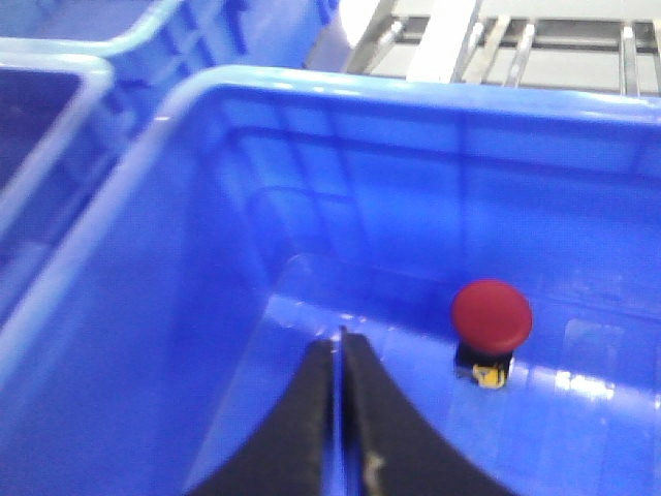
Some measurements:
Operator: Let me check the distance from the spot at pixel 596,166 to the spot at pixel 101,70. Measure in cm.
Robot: 26.7
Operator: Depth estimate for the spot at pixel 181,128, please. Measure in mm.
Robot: 252
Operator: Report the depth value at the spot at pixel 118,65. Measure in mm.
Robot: 304
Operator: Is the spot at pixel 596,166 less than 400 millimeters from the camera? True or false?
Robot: True.
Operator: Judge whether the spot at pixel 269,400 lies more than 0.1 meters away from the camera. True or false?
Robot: True.
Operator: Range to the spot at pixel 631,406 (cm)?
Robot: 28.5
